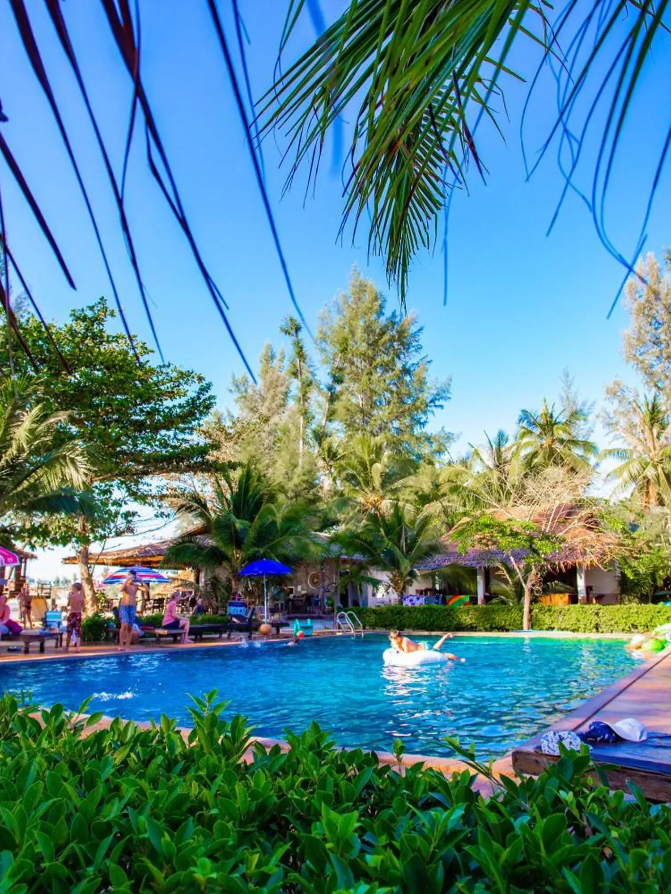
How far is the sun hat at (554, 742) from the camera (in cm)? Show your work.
Edges: (539, 742), (582, 742)
Real size: about 22.2 cm
Apparent size = 582 - 539 = 43 px
Focal length: about 700 px
Distance from the camera = focal length * real size / apparent size = 700 * 22.2 / 43 = 361.4 cm
